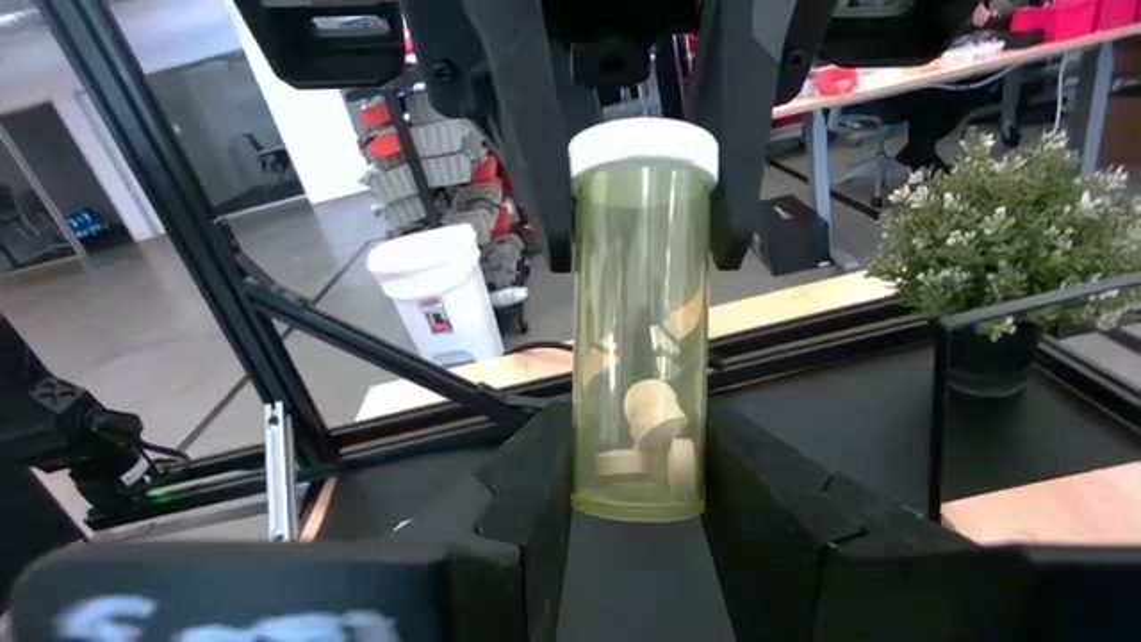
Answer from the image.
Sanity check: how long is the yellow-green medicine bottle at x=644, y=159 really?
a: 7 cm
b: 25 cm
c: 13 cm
a: 7 cm
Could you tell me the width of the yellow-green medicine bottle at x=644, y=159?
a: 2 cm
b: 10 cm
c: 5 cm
a: 2 cm
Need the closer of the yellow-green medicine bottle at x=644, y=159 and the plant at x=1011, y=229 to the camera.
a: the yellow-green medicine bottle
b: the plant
a: the yellow-green medicine bottle
